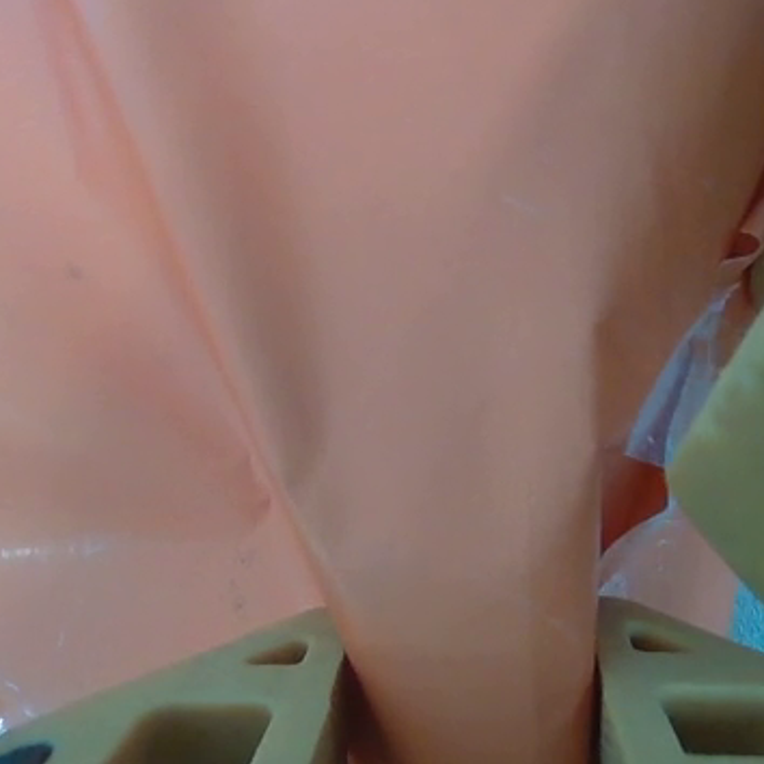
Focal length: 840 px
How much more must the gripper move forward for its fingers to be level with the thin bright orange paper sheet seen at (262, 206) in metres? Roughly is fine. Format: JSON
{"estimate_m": 0.02}
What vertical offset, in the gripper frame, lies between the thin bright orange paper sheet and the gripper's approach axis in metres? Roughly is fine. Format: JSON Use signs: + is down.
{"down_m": -0.04}
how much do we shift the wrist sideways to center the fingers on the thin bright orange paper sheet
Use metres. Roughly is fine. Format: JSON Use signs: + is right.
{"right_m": -0.02}
